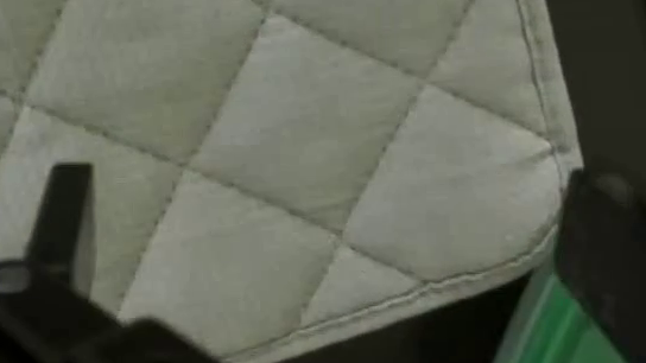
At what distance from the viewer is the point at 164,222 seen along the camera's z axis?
0.27 meters

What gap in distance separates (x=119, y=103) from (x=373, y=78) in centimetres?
7.7

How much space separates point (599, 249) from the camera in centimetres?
15.8

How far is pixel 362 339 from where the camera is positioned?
30.4 centimetres

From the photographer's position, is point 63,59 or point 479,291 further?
point 479,291

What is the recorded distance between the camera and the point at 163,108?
0.26m

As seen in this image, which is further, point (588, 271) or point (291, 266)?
point (291, 266)

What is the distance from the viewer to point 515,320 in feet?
1.01

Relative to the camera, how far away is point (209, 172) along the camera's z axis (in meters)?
0.27

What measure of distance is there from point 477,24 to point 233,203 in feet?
0.30

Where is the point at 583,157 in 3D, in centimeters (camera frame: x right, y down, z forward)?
(8.2, -0.9, 30.2)

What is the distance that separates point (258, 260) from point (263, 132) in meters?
0.04

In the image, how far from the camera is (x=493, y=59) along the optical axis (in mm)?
276

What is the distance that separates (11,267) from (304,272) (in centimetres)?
17.8

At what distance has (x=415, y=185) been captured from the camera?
0.938 feet

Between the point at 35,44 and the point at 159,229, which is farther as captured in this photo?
the point at 159,229

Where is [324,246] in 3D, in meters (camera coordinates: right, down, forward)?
(0.000, 0.020, 0.286)

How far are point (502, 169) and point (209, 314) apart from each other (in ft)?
0.34

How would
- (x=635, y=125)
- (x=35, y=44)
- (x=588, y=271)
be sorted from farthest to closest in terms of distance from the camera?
(x=635, y=125) → (x=35, y=44) → (x=588, y=271)

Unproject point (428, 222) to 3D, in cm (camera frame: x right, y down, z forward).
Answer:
(3.2, 1.3, 29.1)

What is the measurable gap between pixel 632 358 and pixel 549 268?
0.15 meters

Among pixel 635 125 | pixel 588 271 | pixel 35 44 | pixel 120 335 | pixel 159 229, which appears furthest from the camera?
pixel 635 125

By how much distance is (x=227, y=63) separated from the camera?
0.843 ft
